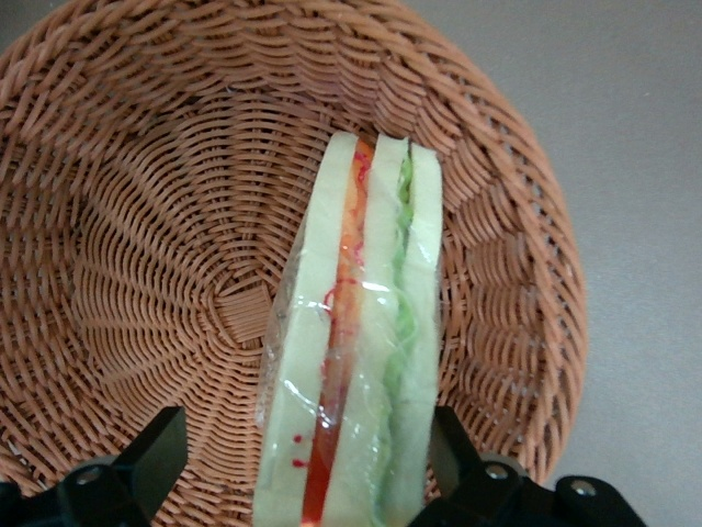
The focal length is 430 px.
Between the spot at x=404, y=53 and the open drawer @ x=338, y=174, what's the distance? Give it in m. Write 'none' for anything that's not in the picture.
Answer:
none
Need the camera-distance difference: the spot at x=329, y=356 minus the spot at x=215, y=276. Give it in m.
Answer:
-0.099
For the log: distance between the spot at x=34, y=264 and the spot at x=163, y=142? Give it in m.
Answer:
0.095
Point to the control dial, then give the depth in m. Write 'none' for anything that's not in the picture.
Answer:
none
